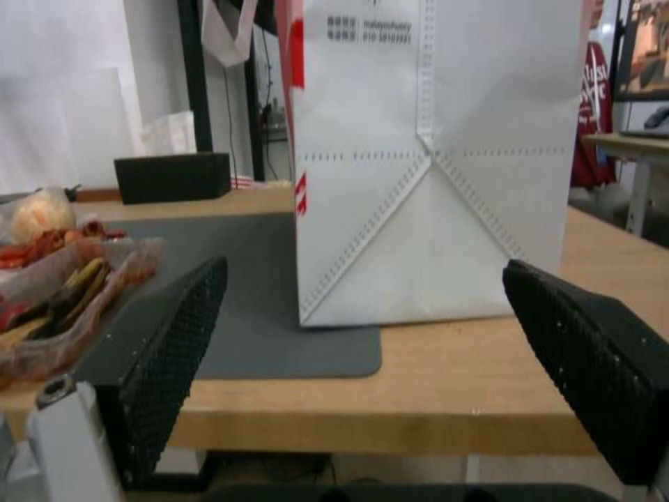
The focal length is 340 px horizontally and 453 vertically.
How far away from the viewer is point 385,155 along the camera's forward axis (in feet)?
0.761

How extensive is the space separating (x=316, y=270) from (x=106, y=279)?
8.99 inches

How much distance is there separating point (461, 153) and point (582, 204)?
66.71 inches

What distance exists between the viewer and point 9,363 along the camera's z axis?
210 mm

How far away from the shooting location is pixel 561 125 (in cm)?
23.7

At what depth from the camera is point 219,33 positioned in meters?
0.308

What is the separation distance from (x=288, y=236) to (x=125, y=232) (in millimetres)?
265

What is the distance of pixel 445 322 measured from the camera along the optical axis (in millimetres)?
250

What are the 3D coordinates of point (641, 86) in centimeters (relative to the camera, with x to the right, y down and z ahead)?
(90.7, -37.0, 100.8)

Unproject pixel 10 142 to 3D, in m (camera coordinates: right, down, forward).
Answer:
(-0.849, -0.209, 0.859)

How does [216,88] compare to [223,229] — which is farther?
[216,88]

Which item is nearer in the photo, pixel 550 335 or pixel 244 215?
pixel 550 335

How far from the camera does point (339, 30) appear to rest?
8.12 inches

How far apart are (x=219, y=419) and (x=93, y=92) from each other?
2.814 feet

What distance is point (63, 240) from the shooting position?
417 millimetres

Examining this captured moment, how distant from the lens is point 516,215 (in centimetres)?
24.5

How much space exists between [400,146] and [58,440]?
21.2 cm

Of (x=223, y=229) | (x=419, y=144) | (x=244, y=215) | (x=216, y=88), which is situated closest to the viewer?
(x=419, y=144)

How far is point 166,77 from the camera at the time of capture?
923mm

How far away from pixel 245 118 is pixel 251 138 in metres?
0.078

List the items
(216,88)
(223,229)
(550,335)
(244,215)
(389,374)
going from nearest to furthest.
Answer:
(550,335)
(389,374)
(223,229)
(244,215)
(216,88)

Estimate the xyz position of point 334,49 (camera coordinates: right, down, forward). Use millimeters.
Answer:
(-2, -94, 209)

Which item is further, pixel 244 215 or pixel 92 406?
pixel 244 215
